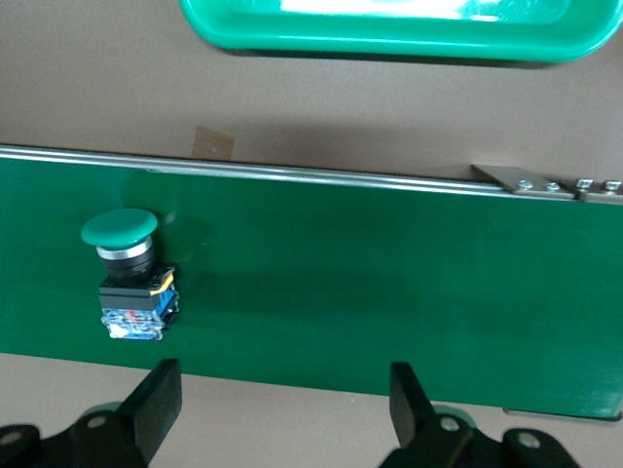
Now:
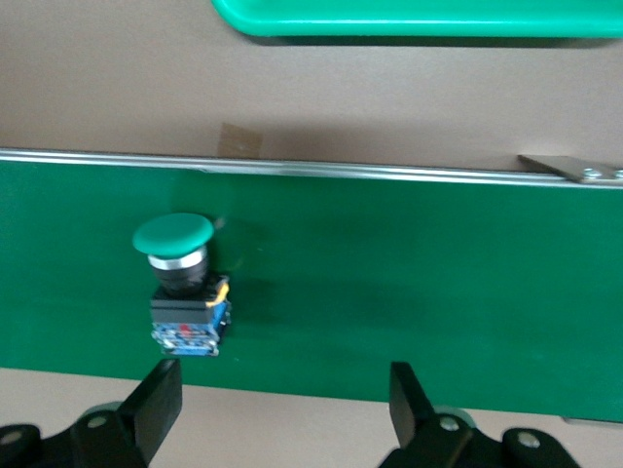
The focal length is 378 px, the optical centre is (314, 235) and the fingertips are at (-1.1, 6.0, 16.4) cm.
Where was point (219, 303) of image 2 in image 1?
[163, 292]
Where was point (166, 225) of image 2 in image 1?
[112, 219]
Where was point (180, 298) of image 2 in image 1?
[126, 286]
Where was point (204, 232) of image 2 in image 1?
[148, 227]
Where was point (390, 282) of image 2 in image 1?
[342, 278]
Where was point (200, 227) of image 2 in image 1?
[144, 222]
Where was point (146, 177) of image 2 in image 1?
[97, 175]
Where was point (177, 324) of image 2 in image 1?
[124, 310]
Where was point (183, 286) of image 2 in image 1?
[128, 275]
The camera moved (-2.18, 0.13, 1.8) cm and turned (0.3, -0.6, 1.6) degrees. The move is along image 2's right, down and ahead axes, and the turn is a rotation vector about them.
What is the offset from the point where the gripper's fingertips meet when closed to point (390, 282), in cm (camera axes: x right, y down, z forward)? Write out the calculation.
Same point in image 1: (342, 278)
Lens distortion: small
Corrected for the turn = (342, 278) rotated by (-0.3, 0.6, -1.6) degrees = (347, 279)
Parallax in x = 347 - 390 = -43 px
Pixels from centre = 347 - 314 = 33 px
Depth = (focal length * move right - pixels from centre * move ahead) / parallax = (378 * (-2.18) - 33 * 1.8) / (-43) = (-824.04 - 59.4) / (-43) = -883.44 / (-43) = 20.5 cm
Right of the camera = (x - centre x) * depth / focal length = (390 - 314) * 20.5 / 378 = 4.1 cm
Down from the camera = (y - centre y) * depth / focal length = (282 - 235) * 20.5 / 378 = 2.5 cm
From the fingertips = (right, down, depth) - fingertips = (4.1, 2.5, 20.5) - (-1.1, 6.0, 16.4) = (5.2, -3.5, 4.1) cm
Between the fingers? no
